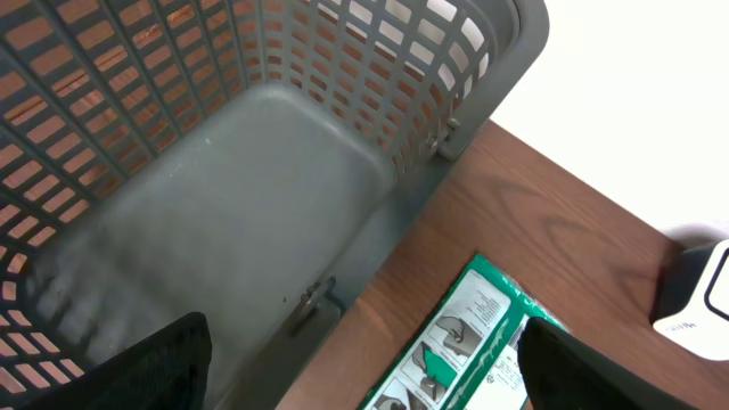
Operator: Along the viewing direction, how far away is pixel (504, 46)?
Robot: 25.6 cm.
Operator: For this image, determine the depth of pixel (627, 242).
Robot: 51.3 cm.
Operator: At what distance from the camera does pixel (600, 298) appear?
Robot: 47.0 cm.
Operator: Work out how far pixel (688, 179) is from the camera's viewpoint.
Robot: 45.4 cm.
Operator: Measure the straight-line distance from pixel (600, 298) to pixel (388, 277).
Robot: 27.8 cm.
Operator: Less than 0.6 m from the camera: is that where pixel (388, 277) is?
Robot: Yes.
